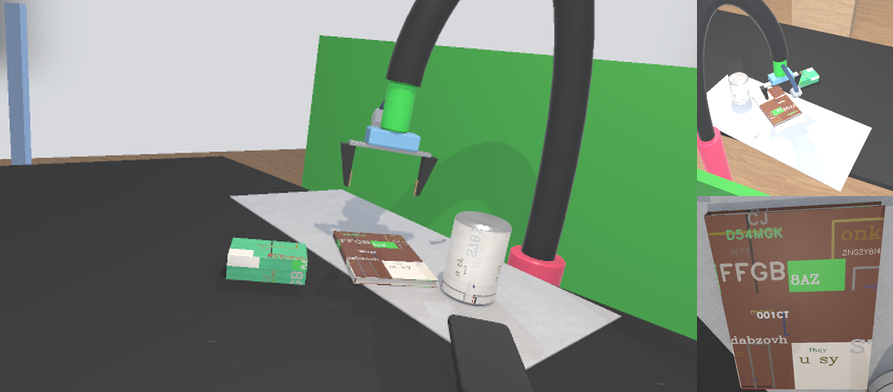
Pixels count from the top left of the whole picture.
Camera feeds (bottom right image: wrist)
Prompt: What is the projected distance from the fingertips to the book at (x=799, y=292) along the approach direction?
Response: 3.5 inches

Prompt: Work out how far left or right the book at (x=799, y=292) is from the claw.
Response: 0.3 inches right

